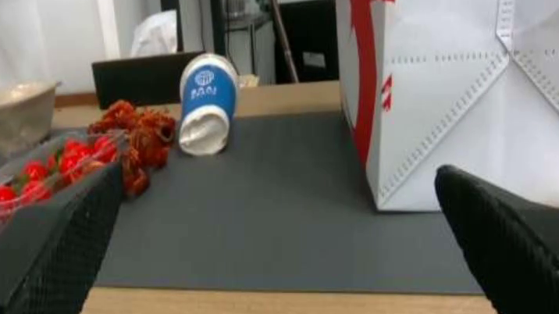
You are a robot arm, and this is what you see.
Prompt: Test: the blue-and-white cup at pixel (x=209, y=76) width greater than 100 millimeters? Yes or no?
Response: no

